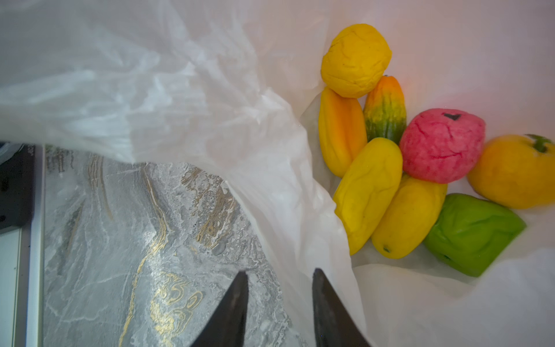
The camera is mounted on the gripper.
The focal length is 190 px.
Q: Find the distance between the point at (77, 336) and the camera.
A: Roughly 17.5 cm.
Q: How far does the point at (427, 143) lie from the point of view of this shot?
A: Its depth is about 17.4 cm.
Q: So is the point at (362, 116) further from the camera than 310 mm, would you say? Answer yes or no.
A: no
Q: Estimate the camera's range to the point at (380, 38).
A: I'd say 15.9 cm.
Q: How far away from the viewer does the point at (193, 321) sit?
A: 18.7 cm.
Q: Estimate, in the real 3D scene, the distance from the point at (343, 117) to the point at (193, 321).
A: Estimated: 24.2 cm.
